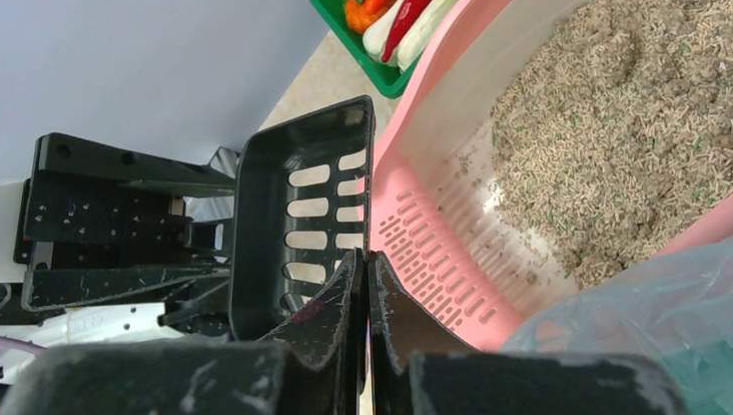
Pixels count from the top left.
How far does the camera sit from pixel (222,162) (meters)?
In this image, the depth of pixel (222,162) is roughly 0.772 meters.
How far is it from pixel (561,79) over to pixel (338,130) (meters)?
A string stretched from pixel (561,79) to pixel (338,130) would measure 0.312 meters.
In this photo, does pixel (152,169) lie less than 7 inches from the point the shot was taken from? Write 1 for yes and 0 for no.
0
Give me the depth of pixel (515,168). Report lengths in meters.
The distance from the camera to pixel (515,168) is 0.424 meters.
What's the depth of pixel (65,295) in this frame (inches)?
From where the picture was taken, pixel (65,295) is about 9.6 inches away.
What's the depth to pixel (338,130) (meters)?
Pixel (338,130) lies at roughly 0.186 meters from the camera.
